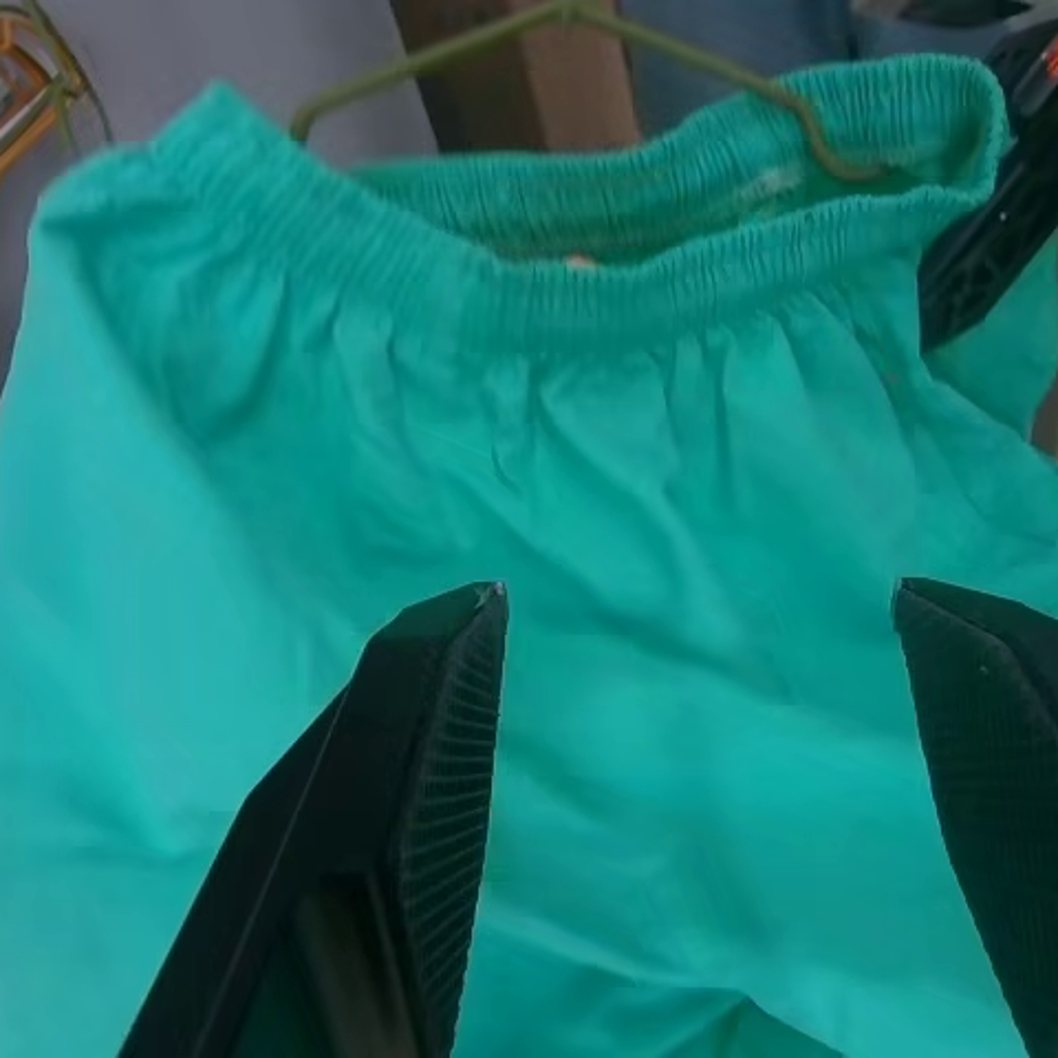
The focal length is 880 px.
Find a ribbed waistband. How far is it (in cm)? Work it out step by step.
Position in the image: (512, 225)
Opposite edges: (235, 222), (990, 189)
Size in the image = sqrt((990 - 235)**2 + (222 - 189)**2) = 756 px
Actual size ~ 17.0 cm
Depth = focal length * actual size / size in the image = 880 * 17.0 / 756 = 19.8 cm
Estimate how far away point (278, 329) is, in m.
0.184
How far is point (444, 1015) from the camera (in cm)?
7.4
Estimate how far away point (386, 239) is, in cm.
18.1
